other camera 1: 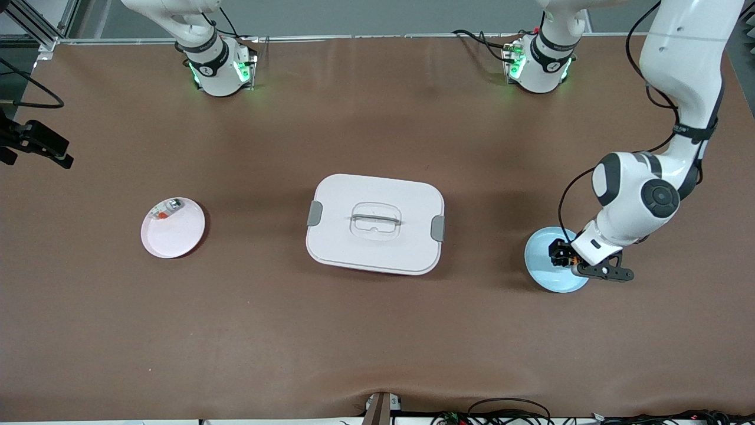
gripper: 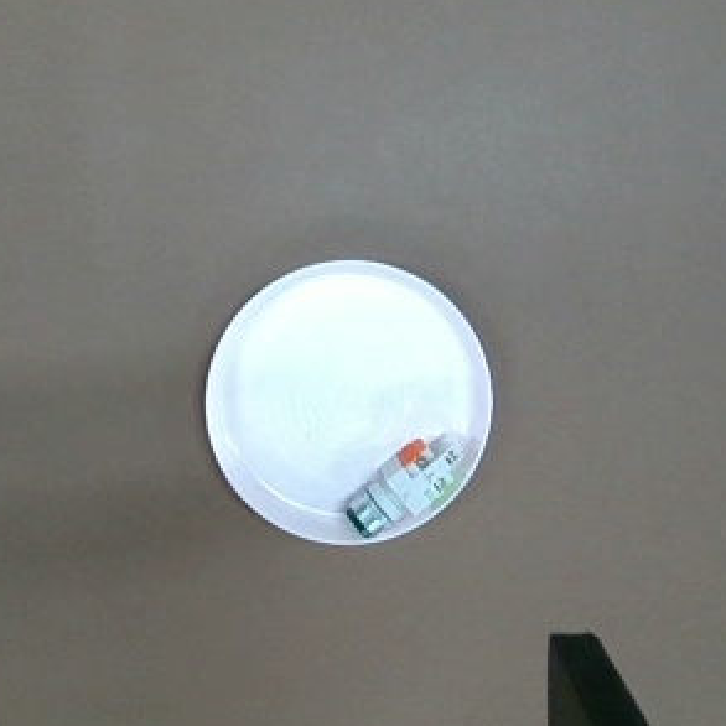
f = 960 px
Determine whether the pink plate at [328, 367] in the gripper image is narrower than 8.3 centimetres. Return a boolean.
False
